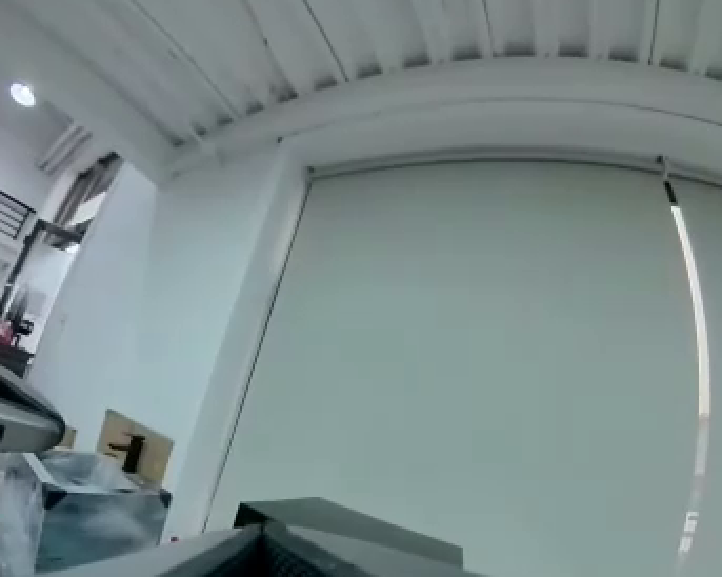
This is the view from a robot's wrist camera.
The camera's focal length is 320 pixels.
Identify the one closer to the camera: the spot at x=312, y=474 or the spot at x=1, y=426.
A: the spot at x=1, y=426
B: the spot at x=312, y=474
A

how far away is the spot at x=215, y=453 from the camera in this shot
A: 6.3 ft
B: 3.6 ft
B

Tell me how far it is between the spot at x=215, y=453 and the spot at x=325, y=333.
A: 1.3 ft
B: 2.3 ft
B

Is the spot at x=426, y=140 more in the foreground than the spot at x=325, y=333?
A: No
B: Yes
A

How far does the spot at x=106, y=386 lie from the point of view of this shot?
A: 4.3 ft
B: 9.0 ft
A

